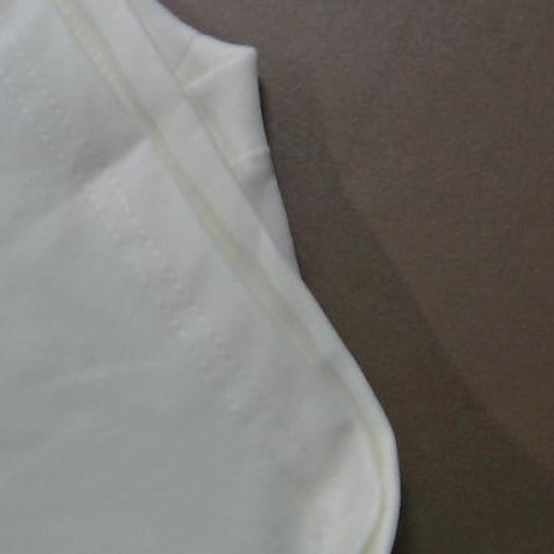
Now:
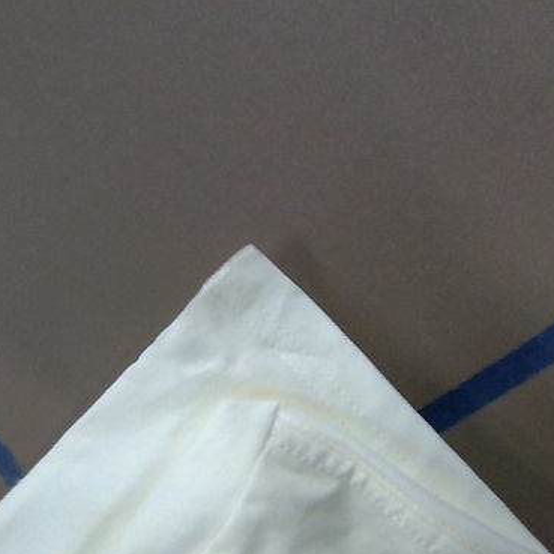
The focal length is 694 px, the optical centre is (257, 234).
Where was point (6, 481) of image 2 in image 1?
out of view
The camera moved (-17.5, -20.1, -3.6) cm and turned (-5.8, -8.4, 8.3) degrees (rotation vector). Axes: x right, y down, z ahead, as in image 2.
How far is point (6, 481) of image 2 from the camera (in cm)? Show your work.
Same point in image 1: out of view, so can't triangulate
Depth: about 26.5 cm
